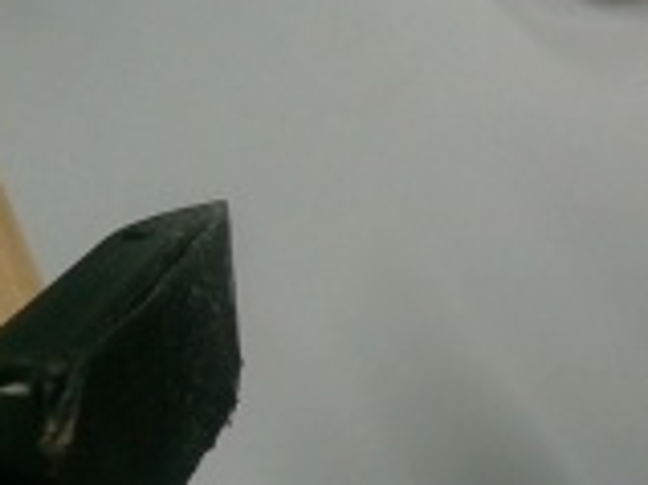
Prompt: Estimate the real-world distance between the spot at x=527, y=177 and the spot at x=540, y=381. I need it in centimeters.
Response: 5.2 centimeters.

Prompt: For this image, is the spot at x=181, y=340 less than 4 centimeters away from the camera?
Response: No.

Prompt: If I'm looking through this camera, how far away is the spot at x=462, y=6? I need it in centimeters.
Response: 24.1 centimeters.

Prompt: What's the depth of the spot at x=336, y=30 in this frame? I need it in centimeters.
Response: 24.8 centimeters.

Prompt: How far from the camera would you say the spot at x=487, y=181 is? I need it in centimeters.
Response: 20.5 centimeters.

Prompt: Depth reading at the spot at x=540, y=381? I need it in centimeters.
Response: 17.3 centimeters.

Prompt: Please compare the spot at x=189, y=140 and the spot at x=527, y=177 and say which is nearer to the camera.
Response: The spot at x=527, y=177.

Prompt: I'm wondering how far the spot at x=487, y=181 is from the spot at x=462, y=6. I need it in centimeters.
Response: 6.3 centimeters.

